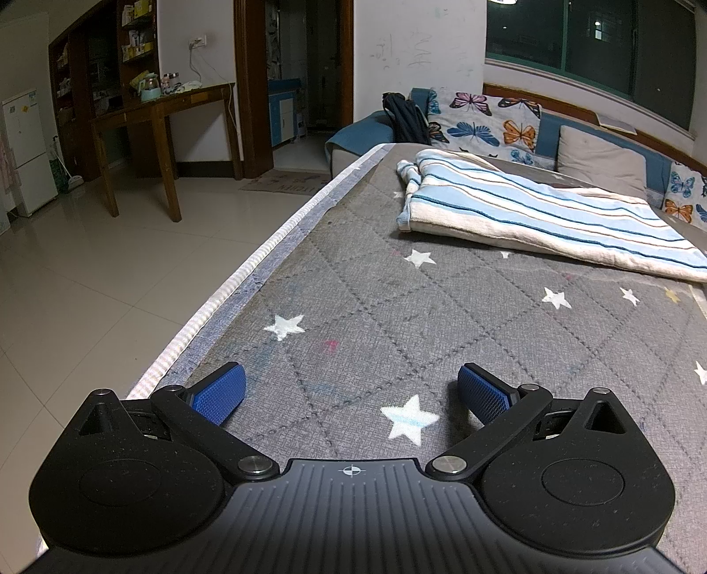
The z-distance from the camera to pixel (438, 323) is 19.1 centimeters.
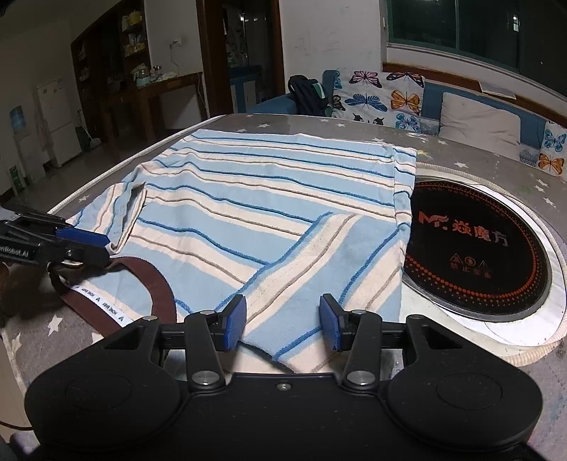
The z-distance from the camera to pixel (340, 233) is 20.4 centimeters.
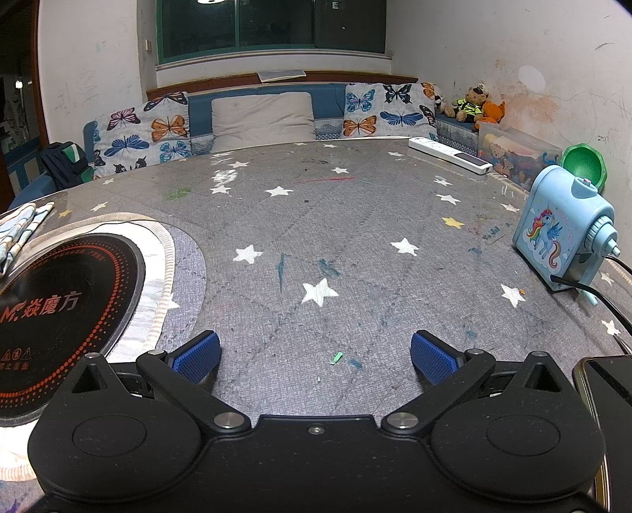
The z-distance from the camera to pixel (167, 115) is 129.2 centimeters.
